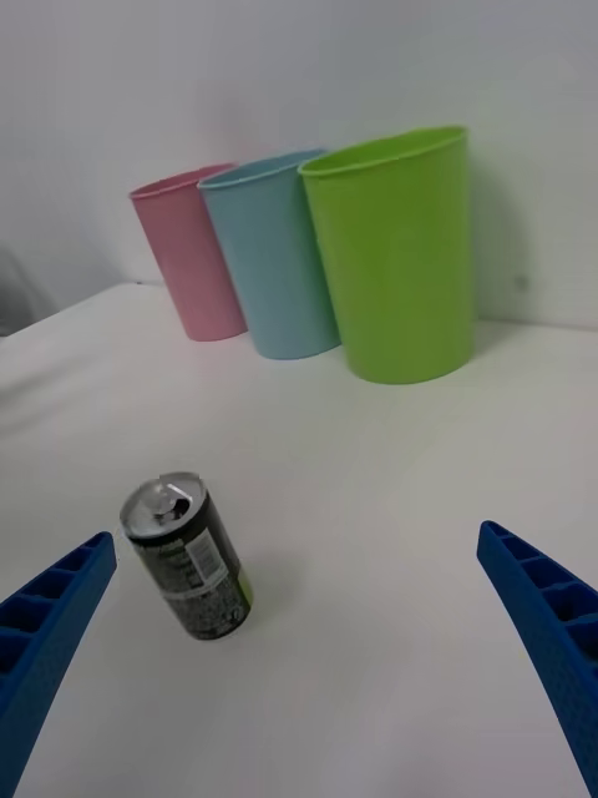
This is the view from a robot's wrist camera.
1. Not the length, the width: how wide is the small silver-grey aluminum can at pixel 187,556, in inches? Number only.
2.0
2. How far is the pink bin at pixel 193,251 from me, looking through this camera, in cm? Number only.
66.6
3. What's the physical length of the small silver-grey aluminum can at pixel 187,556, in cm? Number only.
11.2
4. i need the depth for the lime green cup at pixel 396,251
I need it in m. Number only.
0.446
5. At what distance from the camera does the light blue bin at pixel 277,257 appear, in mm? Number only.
560
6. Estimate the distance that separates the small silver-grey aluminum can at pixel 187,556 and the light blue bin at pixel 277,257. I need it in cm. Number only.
38.1
